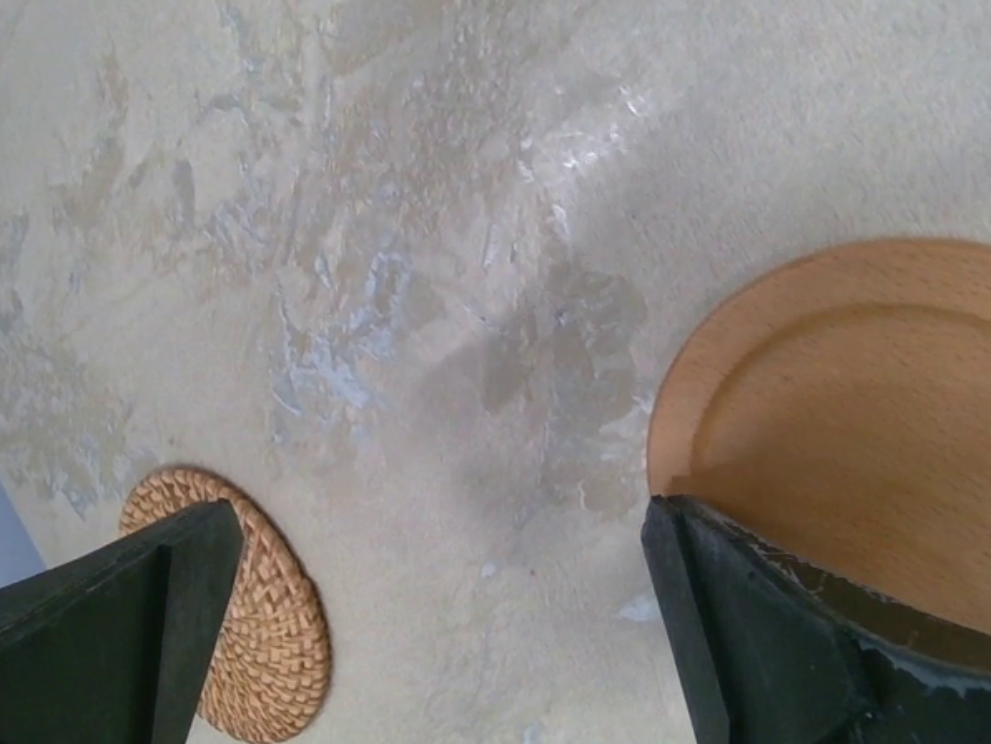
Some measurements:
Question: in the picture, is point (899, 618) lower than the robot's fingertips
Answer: yes

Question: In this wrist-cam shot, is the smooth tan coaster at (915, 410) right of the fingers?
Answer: yes

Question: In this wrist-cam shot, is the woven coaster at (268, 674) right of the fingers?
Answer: no

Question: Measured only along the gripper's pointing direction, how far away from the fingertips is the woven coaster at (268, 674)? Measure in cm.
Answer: 1.3

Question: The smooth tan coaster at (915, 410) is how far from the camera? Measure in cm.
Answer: 12.9

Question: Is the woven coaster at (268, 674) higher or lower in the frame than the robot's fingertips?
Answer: lower

